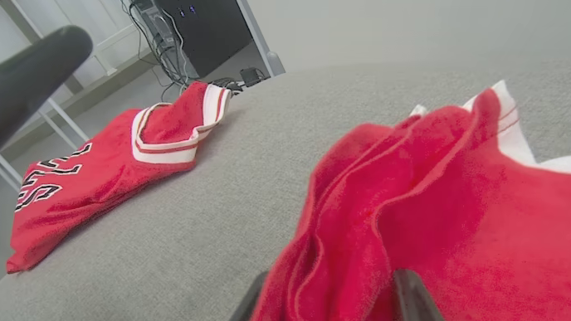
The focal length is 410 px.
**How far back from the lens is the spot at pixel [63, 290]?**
0.31 m

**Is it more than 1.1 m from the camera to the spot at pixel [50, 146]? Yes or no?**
yes

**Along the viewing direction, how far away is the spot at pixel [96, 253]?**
0.33 m

